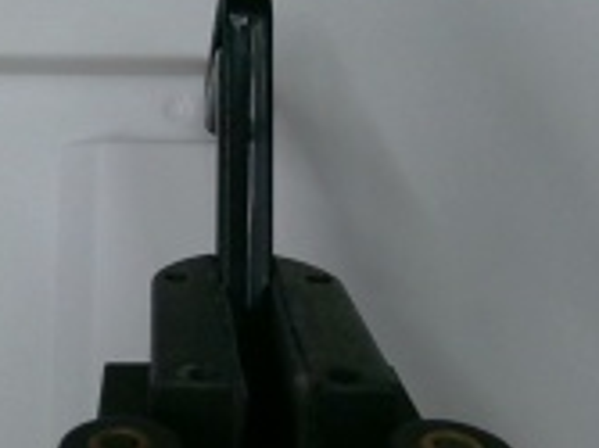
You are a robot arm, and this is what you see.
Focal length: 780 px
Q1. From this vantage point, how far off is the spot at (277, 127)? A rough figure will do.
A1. 14 centimetres

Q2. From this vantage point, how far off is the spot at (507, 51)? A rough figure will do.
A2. 14 centimetres

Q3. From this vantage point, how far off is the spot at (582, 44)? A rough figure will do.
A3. 15 centimetres

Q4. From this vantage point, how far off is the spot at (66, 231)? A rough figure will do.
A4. 13 centimetres

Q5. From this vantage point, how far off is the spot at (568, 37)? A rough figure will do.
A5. 15 centimetres

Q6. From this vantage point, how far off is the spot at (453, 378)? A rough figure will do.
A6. 13 centimetres

